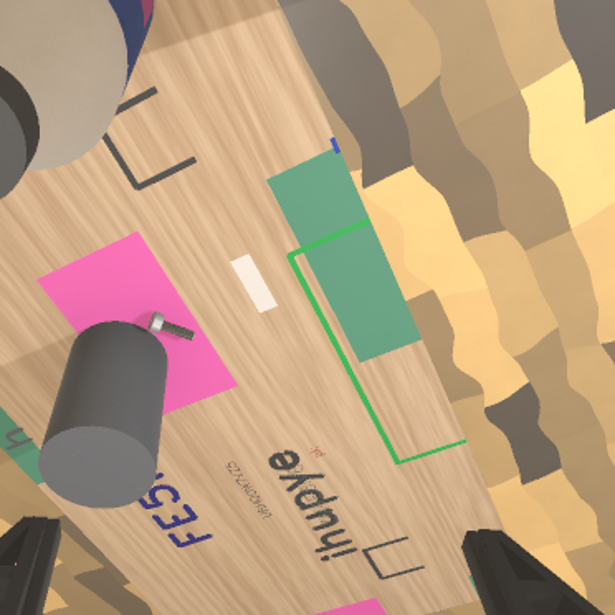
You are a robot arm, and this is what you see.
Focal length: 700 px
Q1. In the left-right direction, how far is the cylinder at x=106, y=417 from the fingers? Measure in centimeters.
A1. Left: 6.0 centimeters

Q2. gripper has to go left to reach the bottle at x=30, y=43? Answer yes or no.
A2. Yes

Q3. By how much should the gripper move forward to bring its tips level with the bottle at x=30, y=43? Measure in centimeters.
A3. 9.4 centimeters

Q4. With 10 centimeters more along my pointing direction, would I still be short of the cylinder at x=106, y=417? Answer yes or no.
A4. Yes

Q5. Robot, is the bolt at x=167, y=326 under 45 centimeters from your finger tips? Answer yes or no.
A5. Yes

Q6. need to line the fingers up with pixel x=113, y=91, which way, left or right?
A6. Left

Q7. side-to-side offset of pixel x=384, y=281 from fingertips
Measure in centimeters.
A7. Right: 8.1 centimeters

